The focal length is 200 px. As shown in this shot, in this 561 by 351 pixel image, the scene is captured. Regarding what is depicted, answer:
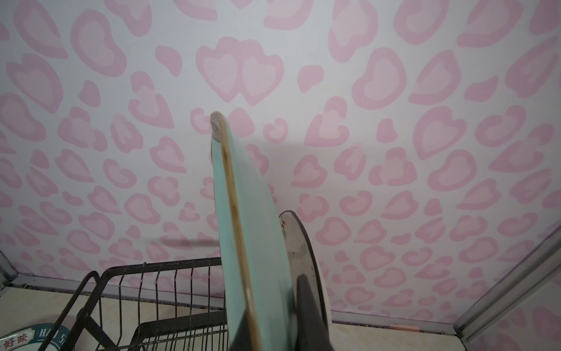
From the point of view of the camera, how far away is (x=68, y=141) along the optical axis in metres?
0.332

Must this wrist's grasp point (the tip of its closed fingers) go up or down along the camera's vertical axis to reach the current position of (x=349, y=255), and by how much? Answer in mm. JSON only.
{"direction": "down", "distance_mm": 109}

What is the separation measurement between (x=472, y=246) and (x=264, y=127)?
0.468 m

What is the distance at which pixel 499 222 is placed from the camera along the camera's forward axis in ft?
1.185

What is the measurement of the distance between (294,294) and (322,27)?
28.1cm

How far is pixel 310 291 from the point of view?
0.080 m

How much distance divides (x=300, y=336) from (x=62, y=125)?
46.2cm

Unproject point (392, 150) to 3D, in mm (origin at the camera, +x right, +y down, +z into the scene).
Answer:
(181, -40, 312)

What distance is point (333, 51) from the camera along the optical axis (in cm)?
25.8

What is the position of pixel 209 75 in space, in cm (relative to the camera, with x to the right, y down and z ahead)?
(-9.8, -13.5, 27.9)

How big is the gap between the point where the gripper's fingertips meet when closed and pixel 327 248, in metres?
0.356

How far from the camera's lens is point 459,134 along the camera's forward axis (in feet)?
0.964

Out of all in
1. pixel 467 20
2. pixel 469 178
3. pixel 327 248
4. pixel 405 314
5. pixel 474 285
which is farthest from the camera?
pixel 405 314

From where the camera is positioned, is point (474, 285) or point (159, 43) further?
point (474, 285)

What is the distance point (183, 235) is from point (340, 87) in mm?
407

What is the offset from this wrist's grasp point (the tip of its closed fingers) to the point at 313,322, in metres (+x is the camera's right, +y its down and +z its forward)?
(0.013, -0.006, -0.030)

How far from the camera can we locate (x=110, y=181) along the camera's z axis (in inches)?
14.46

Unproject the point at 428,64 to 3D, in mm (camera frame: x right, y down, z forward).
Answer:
(197, -139, 257)

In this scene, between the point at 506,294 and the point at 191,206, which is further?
the point at 506,294

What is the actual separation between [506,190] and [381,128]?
24.7cm

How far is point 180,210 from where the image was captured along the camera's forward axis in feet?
1.287

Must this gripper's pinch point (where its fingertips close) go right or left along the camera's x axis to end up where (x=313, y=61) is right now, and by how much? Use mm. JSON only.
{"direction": "right", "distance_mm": 48}

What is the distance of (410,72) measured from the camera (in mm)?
262

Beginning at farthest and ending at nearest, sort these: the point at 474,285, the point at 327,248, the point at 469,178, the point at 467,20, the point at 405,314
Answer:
the point at 405,314, the point at 474,285, the point at 327,248, the point at 469,178, the point at 467,20

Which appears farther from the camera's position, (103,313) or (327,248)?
(103,313)

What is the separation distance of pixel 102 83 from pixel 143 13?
11.7cm

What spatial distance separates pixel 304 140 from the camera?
314mm
